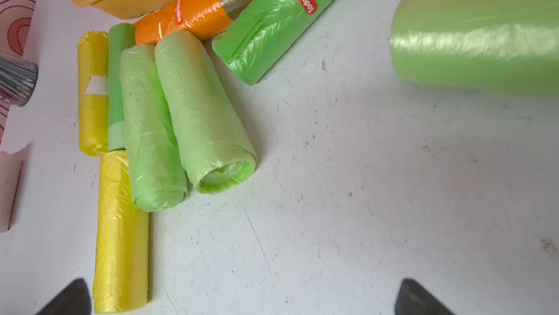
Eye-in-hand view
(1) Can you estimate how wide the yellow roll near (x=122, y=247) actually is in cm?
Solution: 4.5 cm
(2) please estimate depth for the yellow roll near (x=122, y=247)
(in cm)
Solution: 28.6 cm
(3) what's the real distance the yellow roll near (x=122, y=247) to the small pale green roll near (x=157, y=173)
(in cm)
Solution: 7.5 cm
